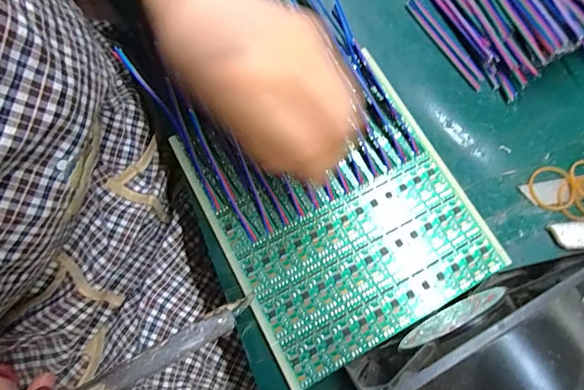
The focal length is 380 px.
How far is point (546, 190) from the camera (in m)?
0.281
